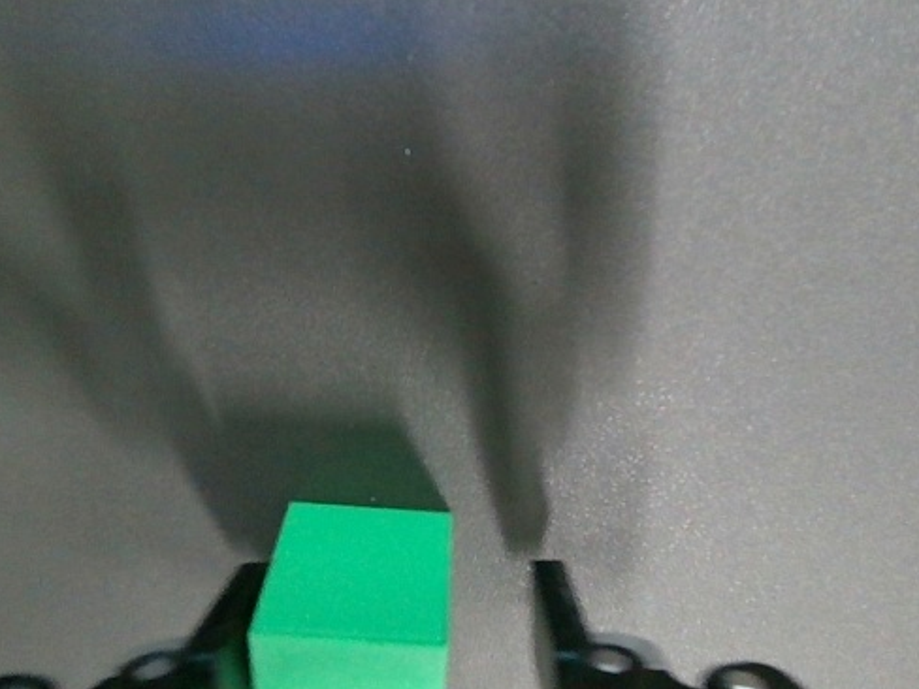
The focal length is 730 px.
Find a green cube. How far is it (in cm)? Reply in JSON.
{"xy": [353, 629], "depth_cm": 12.3}
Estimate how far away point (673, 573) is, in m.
0.159
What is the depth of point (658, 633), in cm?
16.9
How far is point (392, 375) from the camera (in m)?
0.136
